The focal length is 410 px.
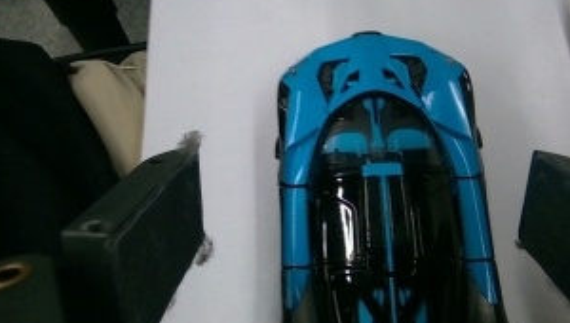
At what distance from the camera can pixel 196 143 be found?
0.170 meters

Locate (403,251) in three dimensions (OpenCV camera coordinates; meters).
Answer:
(0.033, 0.025, 0.113)

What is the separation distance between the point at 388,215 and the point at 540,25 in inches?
4.47

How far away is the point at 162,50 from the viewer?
0.188 meters

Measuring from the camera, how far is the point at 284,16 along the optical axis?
18.3 cm

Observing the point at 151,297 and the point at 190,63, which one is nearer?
the point at 151,297

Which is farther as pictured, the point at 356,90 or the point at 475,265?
the point at 356,90

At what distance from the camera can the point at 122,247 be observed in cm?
6.4

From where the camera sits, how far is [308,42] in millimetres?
176

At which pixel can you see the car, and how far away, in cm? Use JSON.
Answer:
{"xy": [384, 196], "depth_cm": 11.7}

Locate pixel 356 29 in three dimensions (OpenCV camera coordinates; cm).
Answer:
(3.1, -5.7, 17.4)

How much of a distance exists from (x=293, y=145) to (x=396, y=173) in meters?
0.036

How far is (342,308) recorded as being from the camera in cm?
11.3

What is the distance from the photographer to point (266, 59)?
177 millimetres

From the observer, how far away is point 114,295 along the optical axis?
64mm

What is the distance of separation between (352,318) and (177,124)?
0.105 meters

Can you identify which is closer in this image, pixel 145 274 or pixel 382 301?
pixel 145 274

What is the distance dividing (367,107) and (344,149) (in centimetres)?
1.7
